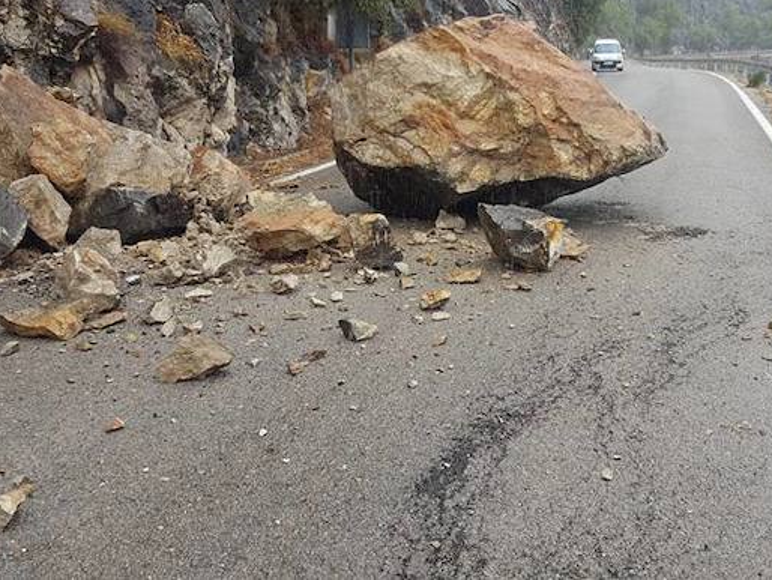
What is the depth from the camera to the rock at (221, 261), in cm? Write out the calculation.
Edge pixels: (201, 261), (235, 261)
True size parallel to the image plane ≈ 23.6 cm
Apparent size = 235 - 201 = 34 px
Focal length ≈ 830 px
Depth = focal length · true size / apparent size = 830 · 23.6 / 34 = 576.1 cm
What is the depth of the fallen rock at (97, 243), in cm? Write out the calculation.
Edge pixels: (82, 233), (123, 251)
True size parallel to the image plane ≈ 34.1 cm
Apparent size = √((123 - 82)² + (251 - 233)²) = 45 px
Depth = focal length · true size / apparent size = 830 · 34.1 / 45 = 629.0 cm
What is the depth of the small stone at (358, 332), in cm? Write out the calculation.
Edge pixels: (339, 329), (378, 330)
True size parallel to the image plane ≈ 21.4 cm
Apparent size = √((378 - 339)² + (330 - 329)²) = 39 px
Depth = focal length · true size / apparent size = 830 · 21.4 / 39 = 455.4 cm
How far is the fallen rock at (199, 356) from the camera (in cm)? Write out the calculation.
Edge pixels: (158, 368), (232, 356)
True size parallel to the image plane ≈ 37.8 cm
Apparent size = √((232 - 158)² + (368 - 356)²) = 75 px
Depth = focal length · true size / apparent size = 830 · 37.8 / 75 = 418.3 cm
